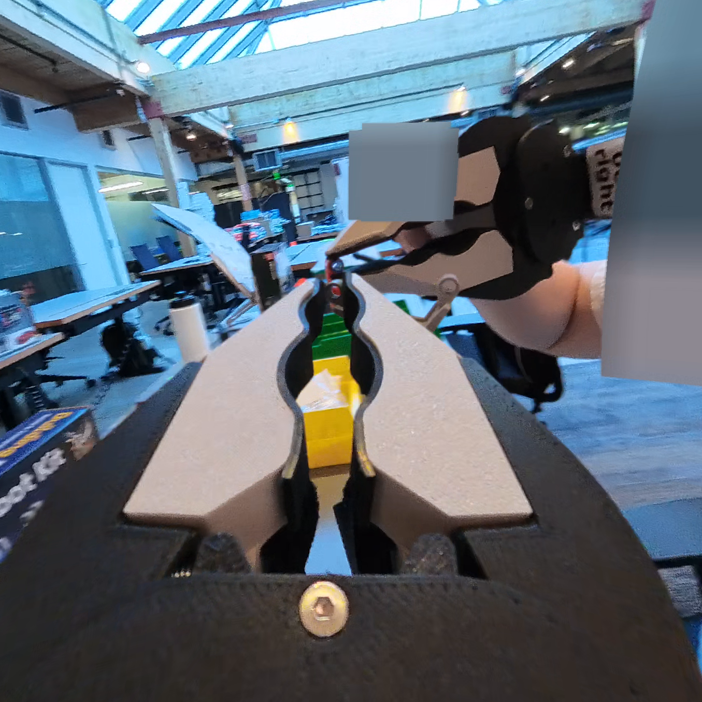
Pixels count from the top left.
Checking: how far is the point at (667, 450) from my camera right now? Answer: It's 1.679 metres away.
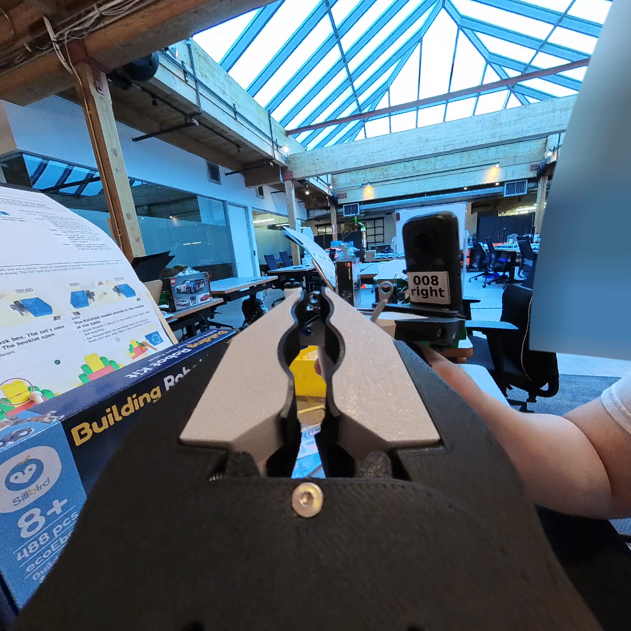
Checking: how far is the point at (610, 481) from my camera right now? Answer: It's 0.268 metres away.
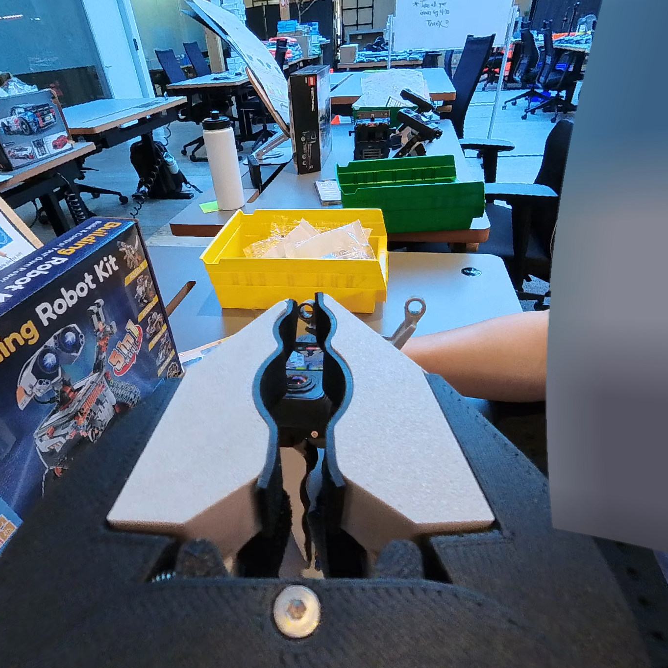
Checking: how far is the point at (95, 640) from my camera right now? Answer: It's 0.045 metres away.
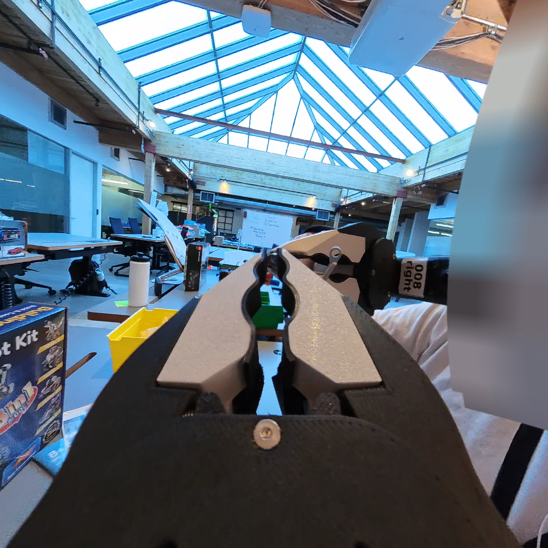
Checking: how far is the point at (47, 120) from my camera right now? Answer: It's 4.475 metres away.
